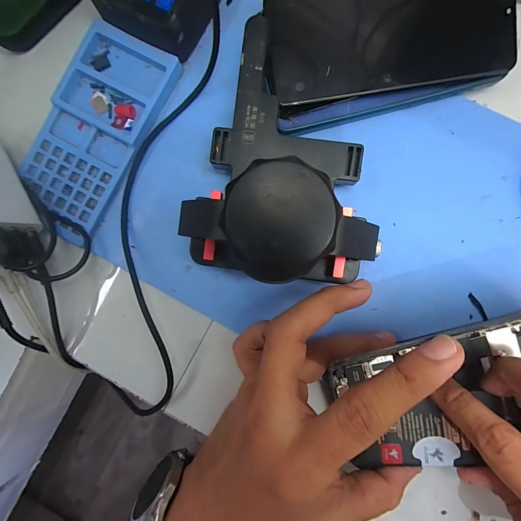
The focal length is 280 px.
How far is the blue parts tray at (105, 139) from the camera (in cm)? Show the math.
Endpoints: (141, 41), (50, 207)
Actual size: about 13.7 cm
Apparent size = sqrt((141 - 50)^2 + (207 - 41)^2) = 189 px
Depth = focal length * actual size / apparent size = 280 * 13.7 / 189 = 20.3 cm
